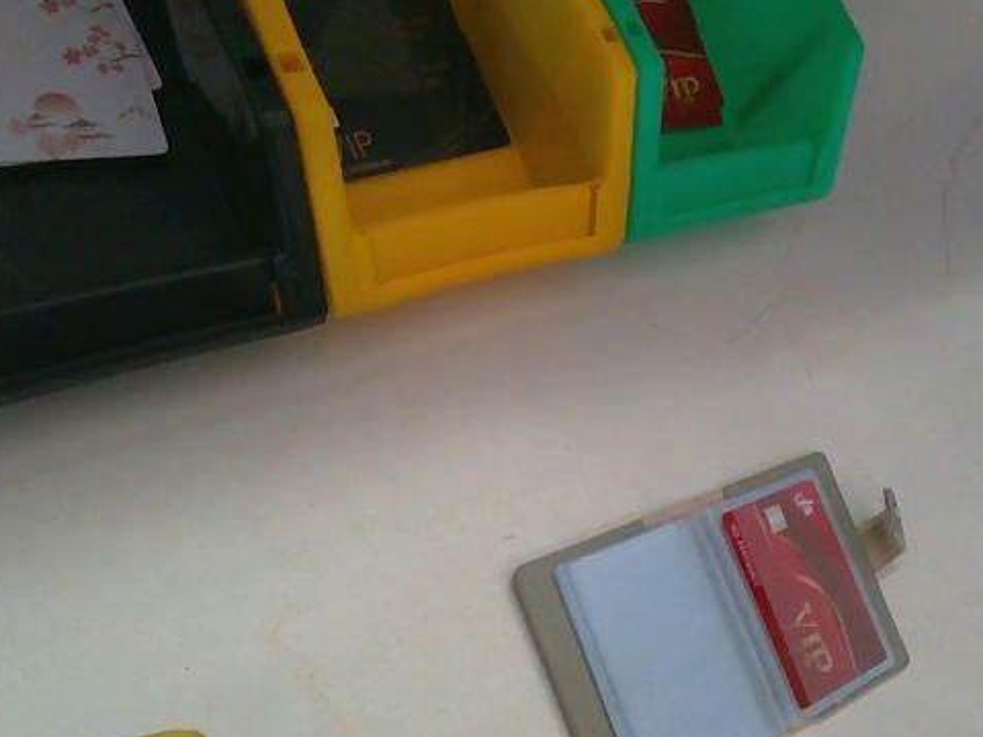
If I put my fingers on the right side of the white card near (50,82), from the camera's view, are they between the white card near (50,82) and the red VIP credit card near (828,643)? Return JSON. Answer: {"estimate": "yes"}
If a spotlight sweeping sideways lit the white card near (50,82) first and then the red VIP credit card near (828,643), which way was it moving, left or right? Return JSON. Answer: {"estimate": "right"}
